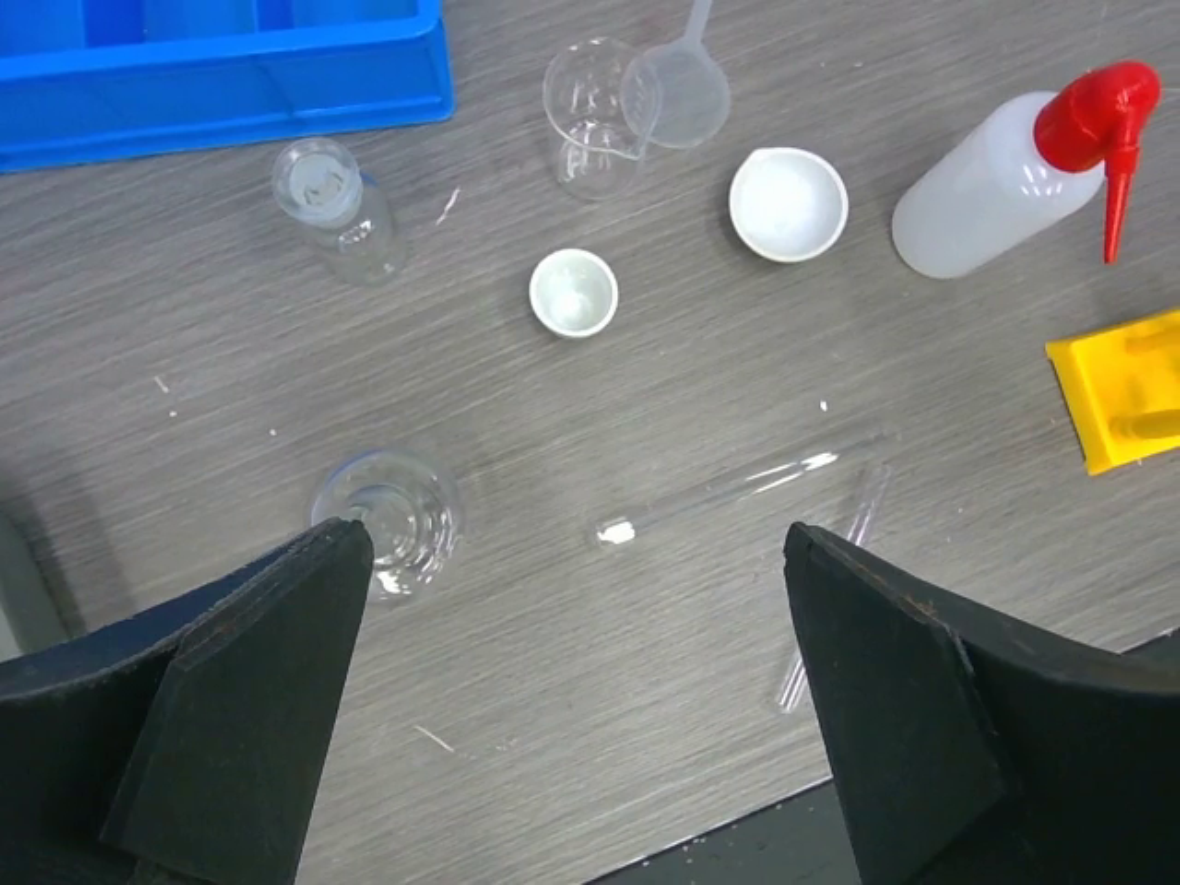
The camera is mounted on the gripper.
In a left-right flipped copy of this picture, which side would the red-capped squeeze bottle near column 987, row 176 be on relative to the vial, right or left?
left
Which word wrongly describes where the red-capped squeeze bottle near column 987, row 176 is relative to the vial, left or right?
left
